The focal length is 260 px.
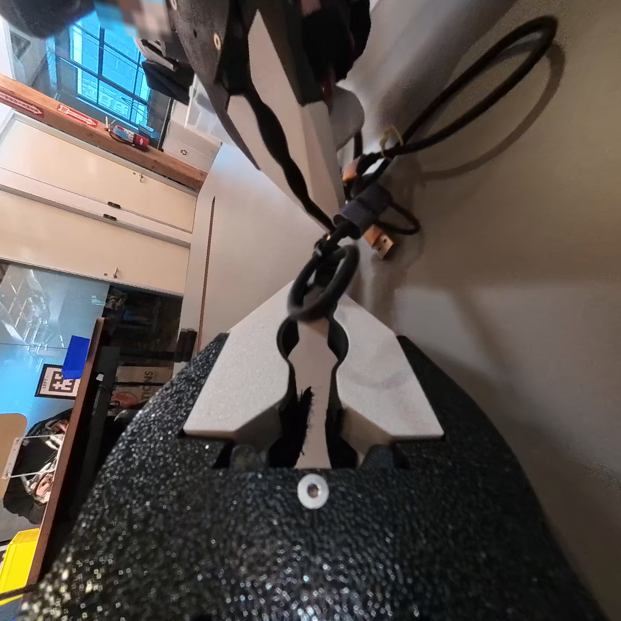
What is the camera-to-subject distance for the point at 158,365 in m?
3.61

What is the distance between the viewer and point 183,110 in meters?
3.56

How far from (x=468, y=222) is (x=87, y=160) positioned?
18.017 feet

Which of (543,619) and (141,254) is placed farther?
(141,254)

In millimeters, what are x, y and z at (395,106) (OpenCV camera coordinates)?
(59, -141, 180)

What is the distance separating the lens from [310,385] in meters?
0.19

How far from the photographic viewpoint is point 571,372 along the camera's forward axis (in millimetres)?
87

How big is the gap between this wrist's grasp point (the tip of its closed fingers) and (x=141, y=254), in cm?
458.2

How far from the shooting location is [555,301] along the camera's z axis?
9.4cm

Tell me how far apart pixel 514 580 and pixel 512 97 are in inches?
6.77

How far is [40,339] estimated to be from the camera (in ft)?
9.47

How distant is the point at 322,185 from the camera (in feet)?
0.48

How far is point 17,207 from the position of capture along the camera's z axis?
3.18 m

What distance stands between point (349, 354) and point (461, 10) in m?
0.21

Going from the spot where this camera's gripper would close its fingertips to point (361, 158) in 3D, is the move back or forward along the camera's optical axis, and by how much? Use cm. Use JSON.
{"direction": "forward", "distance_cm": 1.9}

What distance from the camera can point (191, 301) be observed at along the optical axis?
56.0cm

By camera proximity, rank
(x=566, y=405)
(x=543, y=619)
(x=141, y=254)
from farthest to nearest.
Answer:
1. (x=141, y=254)
2. (x=566, y=405)
3. (x=543, y=619)

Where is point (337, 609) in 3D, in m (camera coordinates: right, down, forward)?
(0.004, 0.043, 0.037)

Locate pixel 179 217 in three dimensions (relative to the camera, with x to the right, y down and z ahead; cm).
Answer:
(-226.3, -160.6, 448.4)

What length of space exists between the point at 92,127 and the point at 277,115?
3.83 metres

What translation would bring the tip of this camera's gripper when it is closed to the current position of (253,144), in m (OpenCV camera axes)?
(-0.037, -0.091, 0.016)

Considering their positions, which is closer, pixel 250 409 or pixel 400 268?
pixel 250 409

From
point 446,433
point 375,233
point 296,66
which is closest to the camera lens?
point 446,433

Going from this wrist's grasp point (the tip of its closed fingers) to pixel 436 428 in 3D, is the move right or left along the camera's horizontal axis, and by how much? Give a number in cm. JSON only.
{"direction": "right", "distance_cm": 3.1}

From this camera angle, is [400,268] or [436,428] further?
[400,268]

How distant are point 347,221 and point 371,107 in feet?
0.45

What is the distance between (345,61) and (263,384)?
0.565 feet
